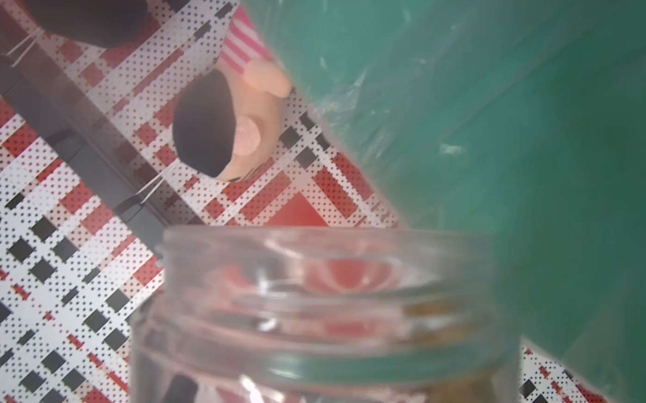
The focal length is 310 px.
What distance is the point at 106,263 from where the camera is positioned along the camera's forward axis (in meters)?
0.37

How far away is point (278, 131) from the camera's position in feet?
1.03

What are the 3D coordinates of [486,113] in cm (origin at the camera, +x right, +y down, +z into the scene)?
(8.9, -4.4, 17.6)

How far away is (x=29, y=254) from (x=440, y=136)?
453 mm

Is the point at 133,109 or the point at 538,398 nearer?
the point at 133,109

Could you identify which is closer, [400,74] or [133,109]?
[400,74]

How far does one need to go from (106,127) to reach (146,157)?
51 mm

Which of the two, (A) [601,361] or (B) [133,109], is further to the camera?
(B) [133,109]

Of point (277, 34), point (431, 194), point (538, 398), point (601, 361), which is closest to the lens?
point (601, 361)

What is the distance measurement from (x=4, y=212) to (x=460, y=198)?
1.547ft

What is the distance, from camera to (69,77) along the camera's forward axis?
35.5cm

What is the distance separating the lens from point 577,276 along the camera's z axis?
13.3 centimetres

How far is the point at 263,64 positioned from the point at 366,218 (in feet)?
0.72

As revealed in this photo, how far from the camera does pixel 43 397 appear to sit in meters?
0.36

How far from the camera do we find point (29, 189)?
0.35 m

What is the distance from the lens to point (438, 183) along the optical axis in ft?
0.59

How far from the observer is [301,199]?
0.40m

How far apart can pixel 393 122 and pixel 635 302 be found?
0.12 meters

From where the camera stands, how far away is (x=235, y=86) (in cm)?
28.1

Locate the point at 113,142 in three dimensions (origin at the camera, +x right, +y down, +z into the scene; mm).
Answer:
(-243, -63, 365)

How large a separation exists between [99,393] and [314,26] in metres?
0.46

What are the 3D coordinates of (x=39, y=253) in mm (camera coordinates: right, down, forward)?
(-330, 58, 357)

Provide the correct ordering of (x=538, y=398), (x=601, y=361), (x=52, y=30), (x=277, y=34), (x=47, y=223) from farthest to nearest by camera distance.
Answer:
(x=538, y=398) → (x=47, y=223) → (x=52, y=30) → (x=277, y=34) → (x=601, y=361)
